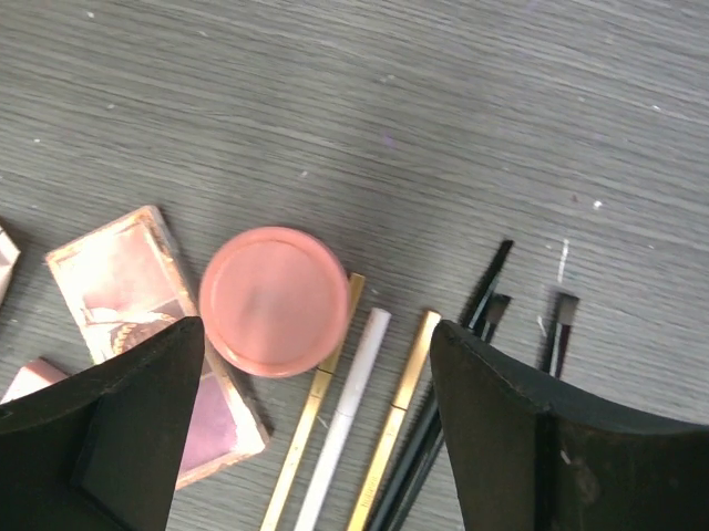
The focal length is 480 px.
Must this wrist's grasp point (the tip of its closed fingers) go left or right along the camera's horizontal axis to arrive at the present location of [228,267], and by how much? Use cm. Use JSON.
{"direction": "left", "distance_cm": 3.2}

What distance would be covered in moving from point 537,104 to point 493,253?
59mm

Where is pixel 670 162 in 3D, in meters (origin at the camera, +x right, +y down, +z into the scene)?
(0.119, -0.039, 0.189)

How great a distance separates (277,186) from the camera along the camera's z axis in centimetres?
18.5

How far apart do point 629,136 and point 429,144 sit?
7.6 cm

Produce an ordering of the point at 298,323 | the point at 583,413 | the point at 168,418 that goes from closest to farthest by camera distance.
1. the point at 583,413
2. the point at 168,418
3. the point at 298,323

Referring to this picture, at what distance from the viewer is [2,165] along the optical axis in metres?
0.180

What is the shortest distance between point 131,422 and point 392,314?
11.5 cm

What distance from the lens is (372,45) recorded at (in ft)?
0.597

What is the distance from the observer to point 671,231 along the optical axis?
7.50 inches

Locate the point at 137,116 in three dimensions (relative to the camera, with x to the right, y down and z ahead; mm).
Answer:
(-84, -58, 181)

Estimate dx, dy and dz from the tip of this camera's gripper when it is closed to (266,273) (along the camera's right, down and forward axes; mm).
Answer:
(-18, -17, 19)

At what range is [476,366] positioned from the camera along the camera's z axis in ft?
0.353

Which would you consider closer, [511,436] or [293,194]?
[511,436]

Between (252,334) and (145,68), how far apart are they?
0.363 feet

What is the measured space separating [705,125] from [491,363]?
0.150m

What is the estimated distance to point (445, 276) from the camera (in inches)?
7.44

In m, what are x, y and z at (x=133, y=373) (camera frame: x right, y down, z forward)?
(-0.046, 0.022, 0.095)

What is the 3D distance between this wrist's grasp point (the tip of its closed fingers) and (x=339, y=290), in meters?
0.023

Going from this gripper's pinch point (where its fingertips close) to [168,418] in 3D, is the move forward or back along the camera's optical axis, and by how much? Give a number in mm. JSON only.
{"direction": "back", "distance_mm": 34}

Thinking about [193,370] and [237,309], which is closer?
[193,370]

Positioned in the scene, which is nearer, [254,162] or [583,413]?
[583,413]

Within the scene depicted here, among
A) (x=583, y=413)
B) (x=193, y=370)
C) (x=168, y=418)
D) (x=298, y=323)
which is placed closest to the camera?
(x=583, y=413)

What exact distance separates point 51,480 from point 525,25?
20.0 cm

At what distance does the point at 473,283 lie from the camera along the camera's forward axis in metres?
0.190

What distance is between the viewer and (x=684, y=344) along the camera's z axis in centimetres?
19.4

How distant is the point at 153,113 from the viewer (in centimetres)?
18.1
